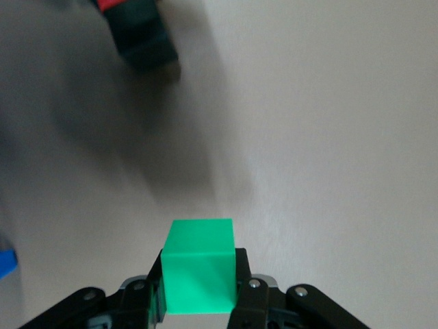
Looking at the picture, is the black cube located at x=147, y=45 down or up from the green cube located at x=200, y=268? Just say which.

up

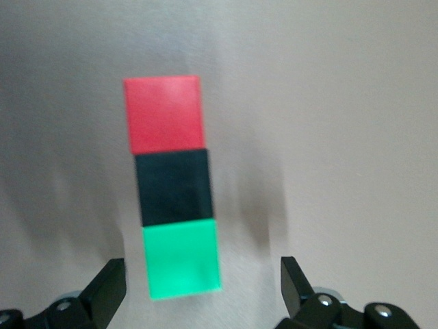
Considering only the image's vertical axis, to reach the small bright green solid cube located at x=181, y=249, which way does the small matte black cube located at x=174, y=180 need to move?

down

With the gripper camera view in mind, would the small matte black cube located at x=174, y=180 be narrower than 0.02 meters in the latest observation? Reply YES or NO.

NO

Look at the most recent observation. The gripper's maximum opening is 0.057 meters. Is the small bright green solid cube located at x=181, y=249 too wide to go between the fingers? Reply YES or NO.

NO

